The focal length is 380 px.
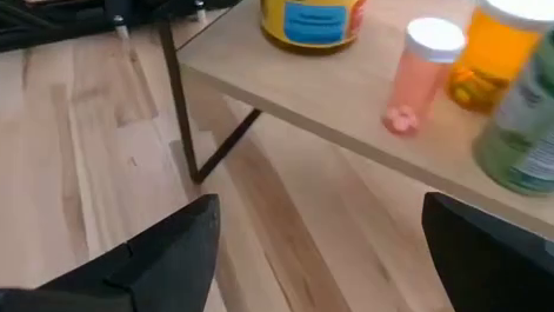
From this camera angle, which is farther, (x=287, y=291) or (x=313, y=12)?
(x=287, y=291)

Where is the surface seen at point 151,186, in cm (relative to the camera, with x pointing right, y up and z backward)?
(-11.8, -2.8, -36.6)

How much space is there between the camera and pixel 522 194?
0.197 m

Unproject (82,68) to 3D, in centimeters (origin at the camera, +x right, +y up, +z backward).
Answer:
(-23.5, 10.6, -46.8)

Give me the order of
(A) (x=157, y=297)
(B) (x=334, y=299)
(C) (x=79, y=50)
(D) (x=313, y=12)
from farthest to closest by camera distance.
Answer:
(C) (x=79, y=50) → (B) (x=334, y=299) → (D) (x=313, y=12) → (A) (x=157, y=297)

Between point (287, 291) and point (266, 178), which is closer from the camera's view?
point (287, 291)

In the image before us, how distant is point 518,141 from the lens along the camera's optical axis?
0.178 meters

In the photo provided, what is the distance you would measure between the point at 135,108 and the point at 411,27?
33.0 centimetres

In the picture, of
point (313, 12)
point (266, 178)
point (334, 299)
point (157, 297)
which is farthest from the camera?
point (266, 178)

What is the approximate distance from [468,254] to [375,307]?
0.793ft

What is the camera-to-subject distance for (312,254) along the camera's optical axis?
327 mm

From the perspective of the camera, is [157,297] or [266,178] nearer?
[157,297]

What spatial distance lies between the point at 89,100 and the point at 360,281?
0.345 metres

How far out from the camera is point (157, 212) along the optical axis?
13.73 inches

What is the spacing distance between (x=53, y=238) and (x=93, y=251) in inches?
1.50

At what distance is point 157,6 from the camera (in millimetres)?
511

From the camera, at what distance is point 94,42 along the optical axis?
19.70 inches

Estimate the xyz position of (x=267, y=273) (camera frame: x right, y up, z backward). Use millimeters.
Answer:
(-7, -96, -316)

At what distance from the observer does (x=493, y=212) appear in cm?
20.0

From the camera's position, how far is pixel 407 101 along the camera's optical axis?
205 mm

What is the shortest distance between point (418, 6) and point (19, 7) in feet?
1.524

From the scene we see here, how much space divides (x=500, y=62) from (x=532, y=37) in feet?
0.069

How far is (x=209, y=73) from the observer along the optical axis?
0.246 m
